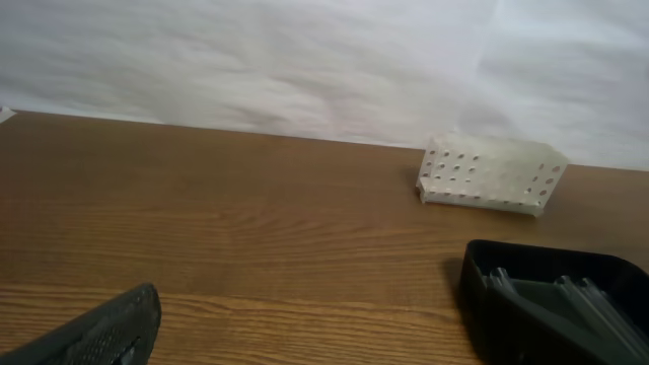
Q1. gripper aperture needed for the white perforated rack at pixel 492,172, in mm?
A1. About 103 mm, judging by the image.

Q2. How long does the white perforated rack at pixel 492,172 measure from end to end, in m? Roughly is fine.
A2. I'd put the white perforated rack at pixel 492,172 at 0.20 m.

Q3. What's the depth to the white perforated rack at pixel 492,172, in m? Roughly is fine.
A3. 0.47 m, roughly.

